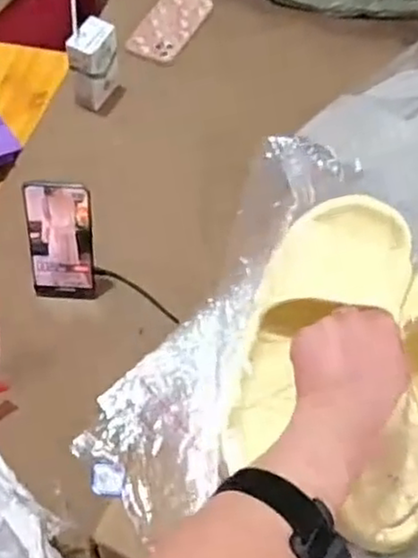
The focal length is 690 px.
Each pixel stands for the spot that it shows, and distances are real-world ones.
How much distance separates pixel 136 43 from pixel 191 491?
809 mm

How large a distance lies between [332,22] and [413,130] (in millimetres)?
338

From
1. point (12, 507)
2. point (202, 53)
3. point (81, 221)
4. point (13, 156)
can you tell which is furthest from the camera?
point (202, 53)

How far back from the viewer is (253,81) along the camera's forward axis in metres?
1.09

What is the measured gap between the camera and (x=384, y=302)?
57.7 centimetres

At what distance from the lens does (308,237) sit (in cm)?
59.0

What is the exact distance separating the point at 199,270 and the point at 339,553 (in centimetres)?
48.8

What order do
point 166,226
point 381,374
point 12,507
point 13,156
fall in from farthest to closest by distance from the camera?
point 13,156 > point 166,226 > point 12,507 > point 381,374

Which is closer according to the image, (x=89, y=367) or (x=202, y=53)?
(x=89, y=367)

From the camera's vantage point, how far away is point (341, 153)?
912 mm

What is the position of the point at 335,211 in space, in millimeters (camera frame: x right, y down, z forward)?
(106, -56, 604)

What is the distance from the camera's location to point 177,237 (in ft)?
2.90

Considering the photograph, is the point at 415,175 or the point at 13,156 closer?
the point at 415,175

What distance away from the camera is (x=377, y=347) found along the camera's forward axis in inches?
18.91

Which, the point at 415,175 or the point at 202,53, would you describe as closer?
the point at 415,175

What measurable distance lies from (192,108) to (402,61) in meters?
0.34

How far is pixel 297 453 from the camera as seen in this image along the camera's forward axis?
1.433 feet

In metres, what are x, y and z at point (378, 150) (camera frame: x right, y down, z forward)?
(0.213, -0.163, 0.911)

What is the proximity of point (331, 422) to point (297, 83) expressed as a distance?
75.3cm

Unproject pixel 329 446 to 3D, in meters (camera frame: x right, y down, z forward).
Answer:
(0.075, 0.105, 0.437)

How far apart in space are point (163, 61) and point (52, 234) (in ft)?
1.41

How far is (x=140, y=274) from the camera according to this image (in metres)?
0.89

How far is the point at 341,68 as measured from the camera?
3.618ft
